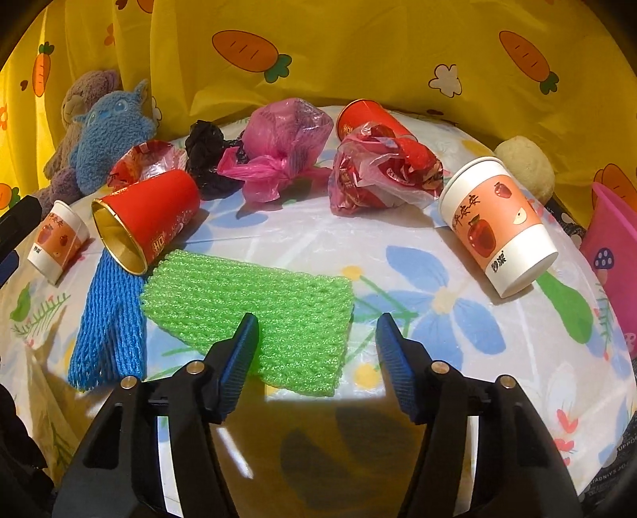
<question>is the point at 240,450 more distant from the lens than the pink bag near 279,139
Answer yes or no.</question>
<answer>no</answer>
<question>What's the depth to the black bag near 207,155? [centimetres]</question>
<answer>Estimated at 20.3cm.</answer>
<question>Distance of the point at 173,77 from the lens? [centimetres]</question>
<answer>27.2cm, roughly.</answer>
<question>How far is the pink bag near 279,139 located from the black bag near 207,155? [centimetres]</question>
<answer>Straight line: 7.6cm.</answer>
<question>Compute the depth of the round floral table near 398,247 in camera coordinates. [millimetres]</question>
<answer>That's 175mm.</answer>
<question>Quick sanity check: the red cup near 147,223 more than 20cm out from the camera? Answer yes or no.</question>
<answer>no</answer>
